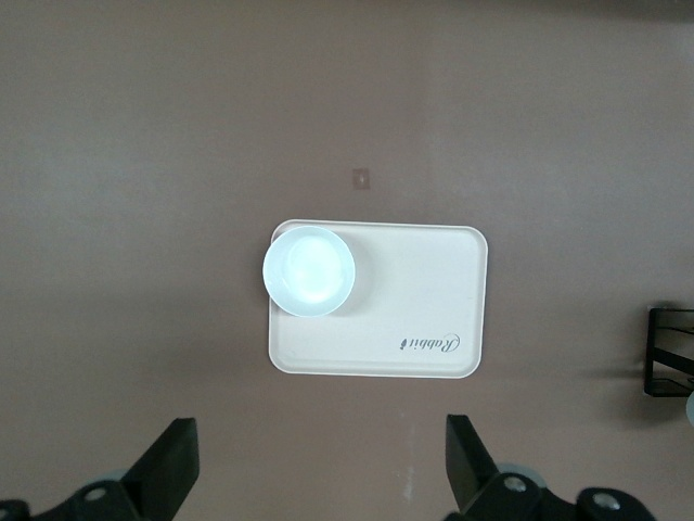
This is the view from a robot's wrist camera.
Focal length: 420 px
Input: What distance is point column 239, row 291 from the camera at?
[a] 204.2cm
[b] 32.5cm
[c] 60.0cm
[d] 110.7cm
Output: [c]
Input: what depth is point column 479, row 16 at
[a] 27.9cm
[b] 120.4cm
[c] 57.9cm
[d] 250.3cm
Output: [c]
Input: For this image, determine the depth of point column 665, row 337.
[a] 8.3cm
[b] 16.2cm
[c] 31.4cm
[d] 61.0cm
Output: [d]
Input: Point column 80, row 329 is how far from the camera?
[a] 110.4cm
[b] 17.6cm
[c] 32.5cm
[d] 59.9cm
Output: [d]
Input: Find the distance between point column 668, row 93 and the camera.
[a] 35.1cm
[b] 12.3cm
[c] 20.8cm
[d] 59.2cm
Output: [d]
